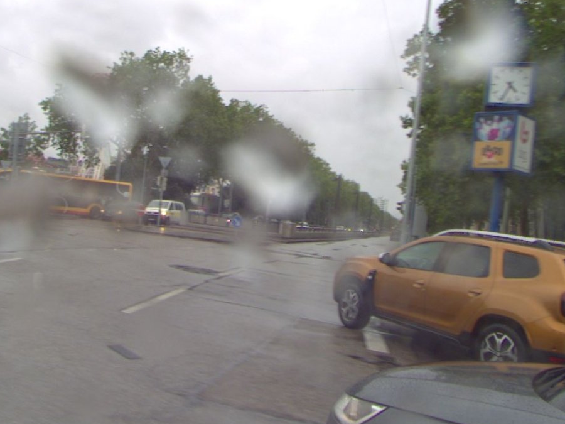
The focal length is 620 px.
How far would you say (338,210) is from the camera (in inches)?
2740

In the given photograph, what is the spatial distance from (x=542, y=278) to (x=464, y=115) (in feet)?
55.3

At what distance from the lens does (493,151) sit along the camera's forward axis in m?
15.0

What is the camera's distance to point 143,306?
8.38m

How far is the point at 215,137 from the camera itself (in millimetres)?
61345

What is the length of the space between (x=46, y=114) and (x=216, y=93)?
17.4 m

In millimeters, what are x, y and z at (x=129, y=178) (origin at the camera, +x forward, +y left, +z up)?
(60914, 15518, 3227)

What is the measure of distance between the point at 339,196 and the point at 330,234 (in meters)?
6.77

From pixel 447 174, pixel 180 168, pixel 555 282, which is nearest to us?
pixel 555 282

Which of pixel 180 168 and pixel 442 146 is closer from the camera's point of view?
pixel 442 146

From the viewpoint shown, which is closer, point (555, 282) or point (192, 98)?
point (555, 282)

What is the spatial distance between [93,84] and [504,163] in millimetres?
48253

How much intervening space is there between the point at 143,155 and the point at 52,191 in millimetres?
20800

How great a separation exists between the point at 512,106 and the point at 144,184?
49734 mm

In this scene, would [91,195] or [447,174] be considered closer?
[447,174]

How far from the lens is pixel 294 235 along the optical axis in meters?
44.0

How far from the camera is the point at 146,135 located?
72.2 meters

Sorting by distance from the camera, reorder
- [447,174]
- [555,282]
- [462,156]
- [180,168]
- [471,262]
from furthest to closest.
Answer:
[180,168]
[447,174]
[462,156]
[471,262]
[555,282]

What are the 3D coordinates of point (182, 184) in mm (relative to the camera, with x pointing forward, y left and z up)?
(74054, 12271, 3197)

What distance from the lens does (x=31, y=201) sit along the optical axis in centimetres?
4557

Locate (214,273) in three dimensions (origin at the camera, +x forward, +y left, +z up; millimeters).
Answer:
(13920, 1570, -1331)

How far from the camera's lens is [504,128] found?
14895 mm

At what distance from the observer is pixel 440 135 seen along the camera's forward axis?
28.0 meters
